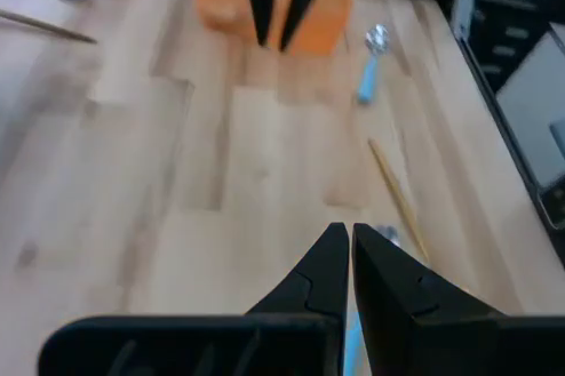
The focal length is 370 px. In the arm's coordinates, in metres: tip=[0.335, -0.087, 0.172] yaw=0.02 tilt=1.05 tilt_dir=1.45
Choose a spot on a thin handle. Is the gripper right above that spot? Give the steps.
Thin handle: pixel (365, 94)
Where the gripper would land: (269, 368)
Error right in the image ≈ 0.084 m
Error up in the image ≈ 0.284 m
Image right, in the arm's axes = (cos(yaw), sin(yaw)) = (cos(0.02), sin(0.02)) = (1.000, 0.020)
Image up, in the arm's axes = (-sin(yaw), cos(yaw)) = (-0.020, 1.000)
Move = error right · image right + error up · image up = 0.084 · (1.000, 0.020) + 0.284 · (-0.020, 1.000) = (0.078, 0.286) m
Target = tip + move = (0.335, -0.087) + (0.078, 0.286) = (0.413, 0.199) m
Length of the move = √(0.078² + 0.286²) = 0.296 m
Lined up (within 0.02 m)? 0.296 ≥ 0.02, so no
